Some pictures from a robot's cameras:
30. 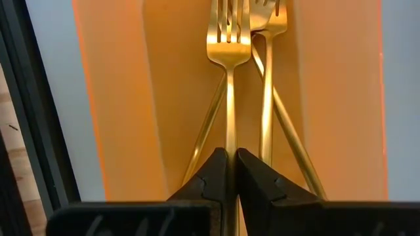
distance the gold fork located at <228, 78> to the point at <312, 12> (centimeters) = 8.5
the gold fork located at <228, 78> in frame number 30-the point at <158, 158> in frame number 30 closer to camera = gold fork located at <228, 78> in frame number 30
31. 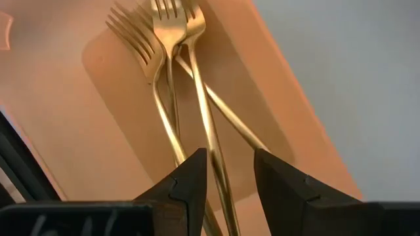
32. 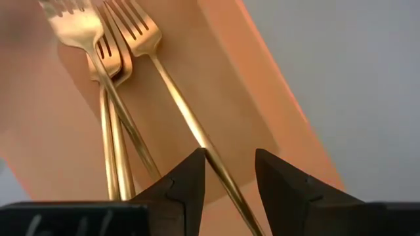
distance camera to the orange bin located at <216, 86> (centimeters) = 15.1
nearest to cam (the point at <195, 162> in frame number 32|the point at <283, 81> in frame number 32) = point at <195, 162> in frame number 32
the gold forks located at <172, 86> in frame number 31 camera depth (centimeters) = 14.6
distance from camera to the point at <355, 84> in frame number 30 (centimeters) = 15.3
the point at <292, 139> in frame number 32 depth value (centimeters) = 15.3
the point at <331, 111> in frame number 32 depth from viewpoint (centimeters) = 15.0
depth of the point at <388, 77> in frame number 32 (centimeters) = 14.5
